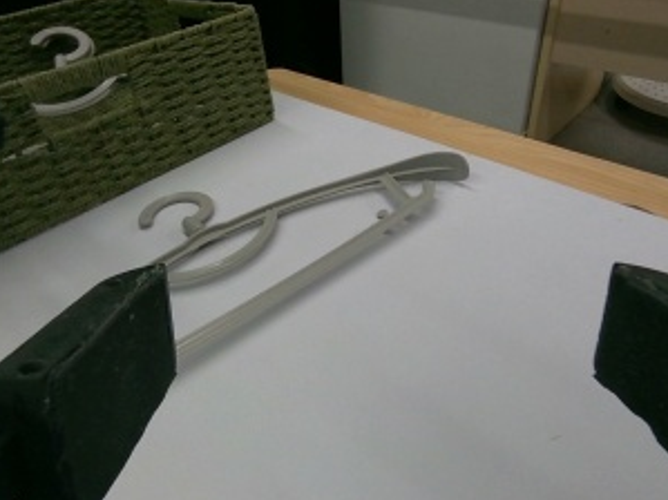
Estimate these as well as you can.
The difference in camera distance, the spot at [626, 43] minus the spot at [298, 456], is 97.8 centimetres.
Of the spot at [351, 443] and the spot at [153, 143], the one farther from the camera is the spot at [153, 143].
Relative to the camera, the spot at [159, 181] sits at a depth of 47.4 centimetres.
Of the spot at [302, 92] and the spot at [106, 141], the lower depth value goes to the spot at [106, 141].
Measured point to point, the spot at [153, 143] and the spot at [302, 92] are 24.4 centimetres apart.
Measured in 3D, the distance from the spot at [298, 456] to the spot at [626, 43] is 139.5 centimetres.
